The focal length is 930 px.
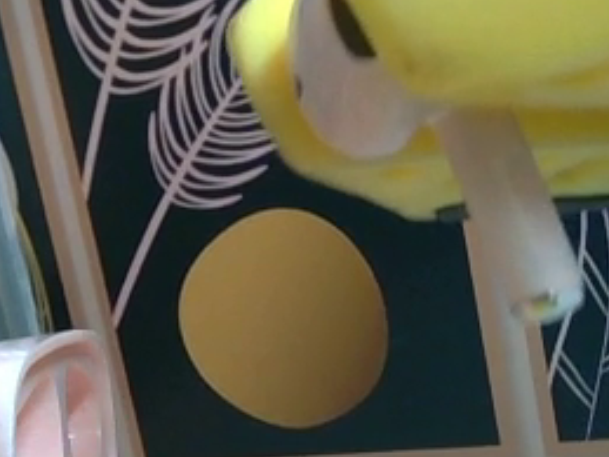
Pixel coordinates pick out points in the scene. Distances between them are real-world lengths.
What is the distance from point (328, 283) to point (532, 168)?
0.66 m

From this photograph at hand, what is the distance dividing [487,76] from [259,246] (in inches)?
27.01

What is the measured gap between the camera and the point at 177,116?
753 mm

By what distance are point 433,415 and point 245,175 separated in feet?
0.78

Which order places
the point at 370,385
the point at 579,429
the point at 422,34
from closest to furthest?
the point at 422,34 < the point at 579,429 < the point at 370,385

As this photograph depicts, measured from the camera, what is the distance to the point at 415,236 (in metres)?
0.71

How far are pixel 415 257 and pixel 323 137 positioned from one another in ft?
2.10

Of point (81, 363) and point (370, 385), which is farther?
point (370, 385)

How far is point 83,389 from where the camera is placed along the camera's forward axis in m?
0.08

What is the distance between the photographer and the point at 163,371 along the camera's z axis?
794mm

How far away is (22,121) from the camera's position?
0.80m

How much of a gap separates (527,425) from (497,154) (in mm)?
662

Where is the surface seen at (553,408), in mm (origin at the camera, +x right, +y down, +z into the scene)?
(181, 132, 696)

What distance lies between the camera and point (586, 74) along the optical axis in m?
0.07

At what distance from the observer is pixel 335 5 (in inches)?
2.72

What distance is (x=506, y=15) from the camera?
64mm

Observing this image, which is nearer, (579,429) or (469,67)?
(469,67)

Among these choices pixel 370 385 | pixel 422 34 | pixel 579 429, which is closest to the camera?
pixel 422 34

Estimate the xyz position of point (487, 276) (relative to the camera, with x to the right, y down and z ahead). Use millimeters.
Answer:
(132, 36, 698)

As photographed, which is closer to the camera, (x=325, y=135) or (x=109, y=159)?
(x=325, y=135)

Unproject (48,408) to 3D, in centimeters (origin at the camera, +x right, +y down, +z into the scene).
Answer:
(-2.1, 1.5, 7.5)

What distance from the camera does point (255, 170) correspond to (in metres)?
0.74
